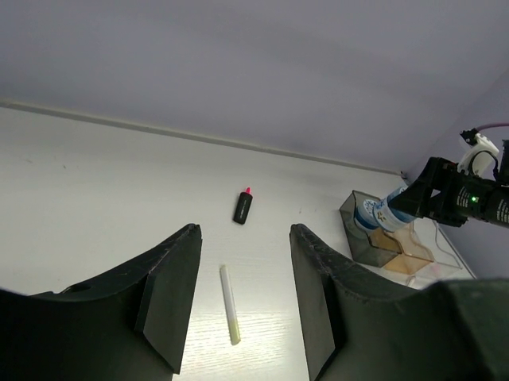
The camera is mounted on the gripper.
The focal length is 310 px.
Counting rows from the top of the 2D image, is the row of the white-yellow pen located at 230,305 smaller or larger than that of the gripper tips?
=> larger
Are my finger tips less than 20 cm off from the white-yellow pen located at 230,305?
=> no
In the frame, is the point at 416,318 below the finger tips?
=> yes
